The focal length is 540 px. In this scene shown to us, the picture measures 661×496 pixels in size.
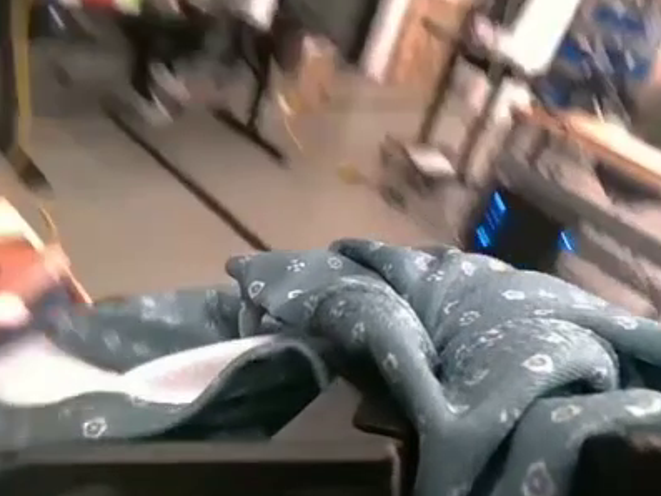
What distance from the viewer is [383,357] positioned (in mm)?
80

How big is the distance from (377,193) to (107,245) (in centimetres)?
177.4

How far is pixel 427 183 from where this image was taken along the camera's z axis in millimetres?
3828

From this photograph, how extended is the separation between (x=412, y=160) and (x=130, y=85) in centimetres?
186.0

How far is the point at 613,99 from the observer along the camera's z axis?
127.68 inches

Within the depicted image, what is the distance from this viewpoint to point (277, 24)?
3.052 metres

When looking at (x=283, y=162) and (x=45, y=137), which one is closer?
(x=45, y=137)

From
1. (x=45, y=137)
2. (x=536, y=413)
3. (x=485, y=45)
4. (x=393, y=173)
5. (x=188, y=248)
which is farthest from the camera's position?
(x=393, y=173)

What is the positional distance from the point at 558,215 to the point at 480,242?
1.703 ft

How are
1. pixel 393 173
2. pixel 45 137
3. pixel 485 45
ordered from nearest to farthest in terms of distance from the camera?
1. pixel 45 137
2. pixel 485 45
3. pixel 393 173

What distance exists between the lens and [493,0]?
300.3 centimetres

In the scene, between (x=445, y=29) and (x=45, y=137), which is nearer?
(x=45, y=137)

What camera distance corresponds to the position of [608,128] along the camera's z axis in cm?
305.5

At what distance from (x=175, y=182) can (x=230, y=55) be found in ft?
4.746

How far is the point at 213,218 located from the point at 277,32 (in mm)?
1223

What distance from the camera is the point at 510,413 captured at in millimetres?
62

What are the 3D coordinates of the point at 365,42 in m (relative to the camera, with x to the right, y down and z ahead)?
(0.329, -1.887, 4.893)

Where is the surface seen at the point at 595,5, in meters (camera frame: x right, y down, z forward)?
(1.751, -1.603, 3.376)

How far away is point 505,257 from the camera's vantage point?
2929 mm

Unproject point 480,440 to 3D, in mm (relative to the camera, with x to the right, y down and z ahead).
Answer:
(18, 23, 65)

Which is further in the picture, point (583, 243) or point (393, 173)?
point (393, 173)

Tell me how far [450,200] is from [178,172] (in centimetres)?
185.9

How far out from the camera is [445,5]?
453.6cm
